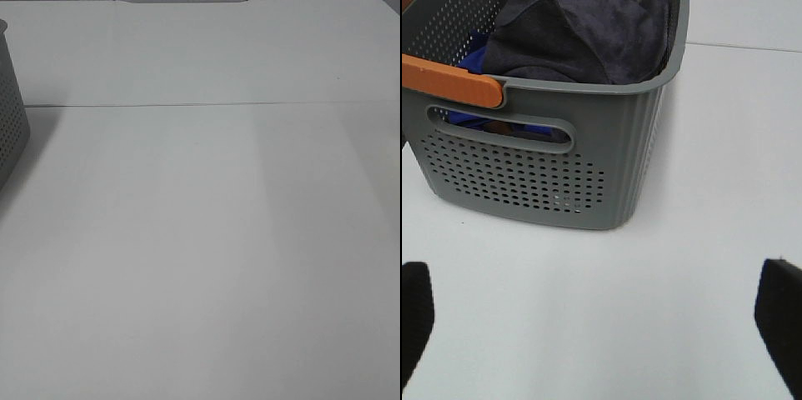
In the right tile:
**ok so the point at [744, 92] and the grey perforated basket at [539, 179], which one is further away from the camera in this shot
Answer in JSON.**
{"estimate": "point at [744, 92]"}

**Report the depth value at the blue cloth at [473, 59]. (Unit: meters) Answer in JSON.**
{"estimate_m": 0.505}

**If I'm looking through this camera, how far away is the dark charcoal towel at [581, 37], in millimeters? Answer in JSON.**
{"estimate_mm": 452}

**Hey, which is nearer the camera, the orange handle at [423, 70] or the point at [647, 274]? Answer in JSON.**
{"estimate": "orange handle at [423, 70]"}

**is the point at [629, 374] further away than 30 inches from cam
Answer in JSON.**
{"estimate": false}

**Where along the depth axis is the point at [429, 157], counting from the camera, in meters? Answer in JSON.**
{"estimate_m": 0.382}

